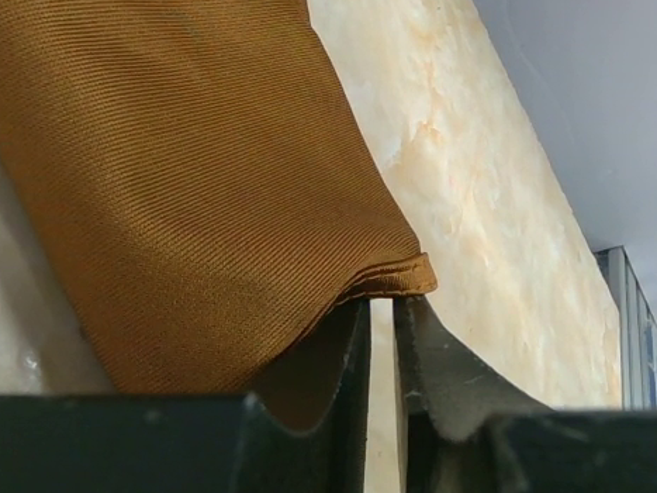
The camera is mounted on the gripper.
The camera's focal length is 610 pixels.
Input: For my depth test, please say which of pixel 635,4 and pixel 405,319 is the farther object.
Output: pixel 635,4
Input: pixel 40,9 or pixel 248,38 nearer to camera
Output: pixel 40,9
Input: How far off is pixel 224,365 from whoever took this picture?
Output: 107 millimetres
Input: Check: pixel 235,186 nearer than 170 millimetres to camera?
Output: yep
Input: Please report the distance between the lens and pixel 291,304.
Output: 114 millimetres
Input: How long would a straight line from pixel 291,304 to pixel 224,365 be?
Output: 16 millimetres
